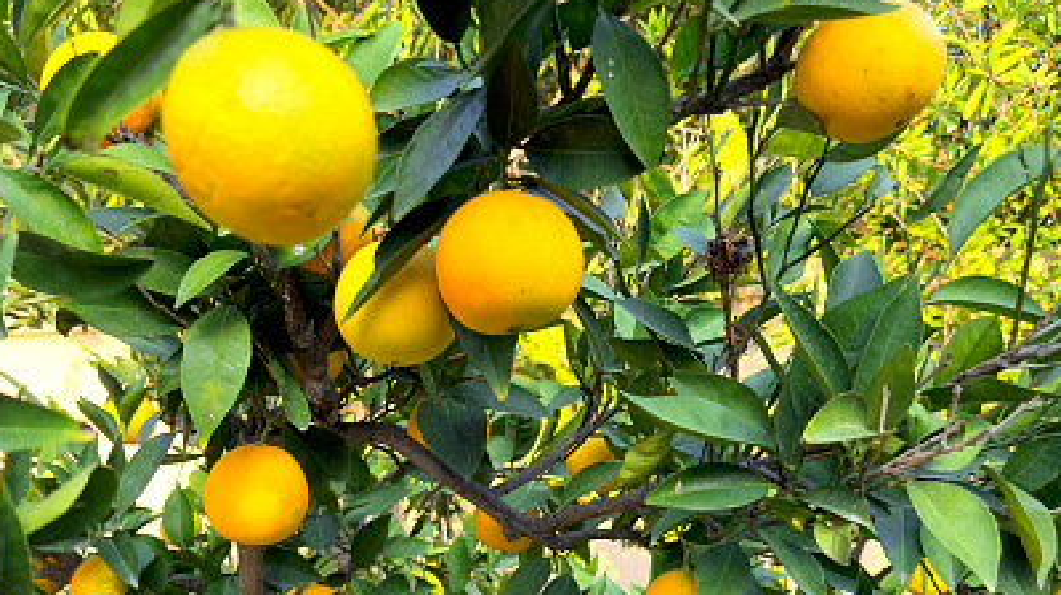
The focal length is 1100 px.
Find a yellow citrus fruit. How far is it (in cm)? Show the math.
Location: (269, 134)
Edges: (198, 41), (339, 221)
Span in pixels = √((339 − 198)² + (221 − 41)²) = 229 px
Real span ≈ 7.5 cm
Depth = focal length × real span ÷ span in pixels = 1100 × 7.5 ÷ 229 = 36.0 cm
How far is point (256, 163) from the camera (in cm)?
35.8
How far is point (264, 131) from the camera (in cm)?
35.6
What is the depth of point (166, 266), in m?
0.645
